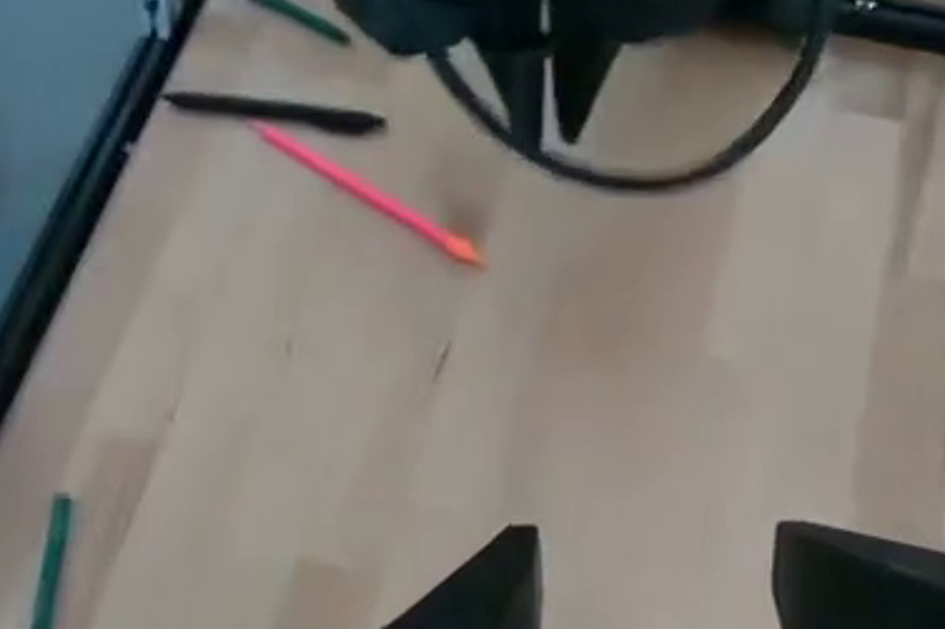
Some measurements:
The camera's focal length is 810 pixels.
Work out how far left or right the pink pencil @ <459, 249> is from the claw.
a: right by 3.6 inches
b: left by 3.6 inches
Answer: b
How far past the fingertips, in the pointing direction, is the pink pencil @ <459, 249>?
a: 8.2 inches
b: 15.5 inches
Answer: b
